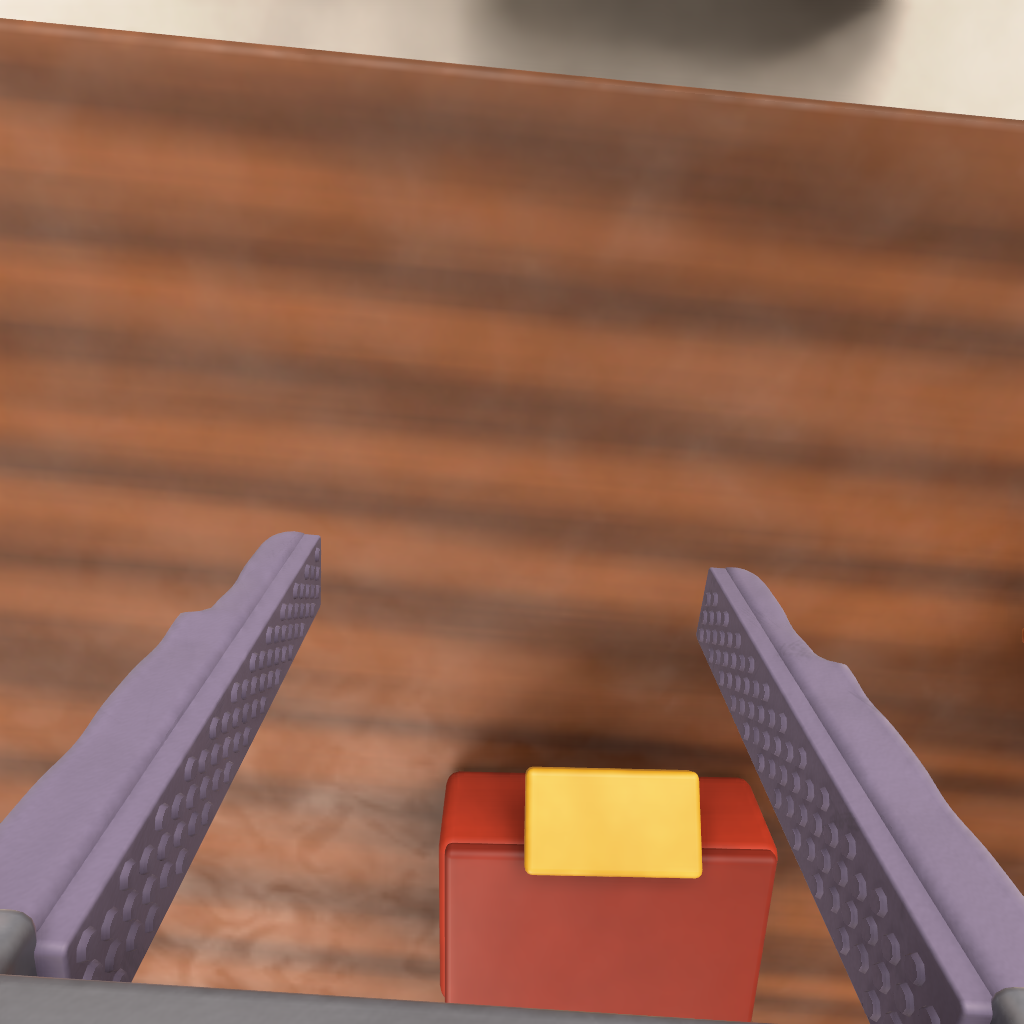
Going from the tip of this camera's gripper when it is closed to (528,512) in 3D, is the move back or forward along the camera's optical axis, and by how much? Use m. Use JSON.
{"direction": "forward", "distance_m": 0.152}

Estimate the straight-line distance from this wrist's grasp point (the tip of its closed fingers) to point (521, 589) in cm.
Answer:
16.5

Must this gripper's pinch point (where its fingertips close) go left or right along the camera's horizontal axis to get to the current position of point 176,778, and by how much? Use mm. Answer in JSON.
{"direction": "left", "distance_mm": 40}

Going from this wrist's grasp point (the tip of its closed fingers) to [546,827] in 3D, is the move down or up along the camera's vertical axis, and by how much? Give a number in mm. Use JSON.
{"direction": "down", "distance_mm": 108}

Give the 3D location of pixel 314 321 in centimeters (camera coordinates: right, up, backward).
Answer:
(-7.4, 7.1, -29.3)

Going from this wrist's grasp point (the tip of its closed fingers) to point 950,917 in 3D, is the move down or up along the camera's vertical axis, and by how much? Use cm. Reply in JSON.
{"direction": "down", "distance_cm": 2.6}

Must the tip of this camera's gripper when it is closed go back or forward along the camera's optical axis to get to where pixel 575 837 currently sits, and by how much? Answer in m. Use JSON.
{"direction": "forward", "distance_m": 0.141}

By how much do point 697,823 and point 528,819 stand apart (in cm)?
6.7

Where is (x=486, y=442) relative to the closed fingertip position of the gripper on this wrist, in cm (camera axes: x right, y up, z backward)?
(-1.0, 4.3, -14.2)

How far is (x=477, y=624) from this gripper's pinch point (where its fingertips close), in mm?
174

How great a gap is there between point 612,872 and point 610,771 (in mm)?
37

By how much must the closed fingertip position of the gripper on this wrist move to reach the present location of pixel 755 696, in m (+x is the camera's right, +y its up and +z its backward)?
(0.040, -0.015, 0.036)

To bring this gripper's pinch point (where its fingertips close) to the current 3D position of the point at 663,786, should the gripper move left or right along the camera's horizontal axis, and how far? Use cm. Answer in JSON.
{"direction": "right", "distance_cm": 6.0}

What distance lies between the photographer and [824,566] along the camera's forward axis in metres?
0.328

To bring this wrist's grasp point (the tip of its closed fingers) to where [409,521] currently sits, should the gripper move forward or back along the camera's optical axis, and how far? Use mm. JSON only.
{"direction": "forward", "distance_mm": 154}

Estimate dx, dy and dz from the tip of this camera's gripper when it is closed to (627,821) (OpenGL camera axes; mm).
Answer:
(45, -106, -143)

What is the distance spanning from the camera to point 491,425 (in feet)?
1.007

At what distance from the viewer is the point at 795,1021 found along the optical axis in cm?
42.0

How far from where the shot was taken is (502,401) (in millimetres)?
304

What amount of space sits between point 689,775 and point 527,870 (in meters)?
0.074
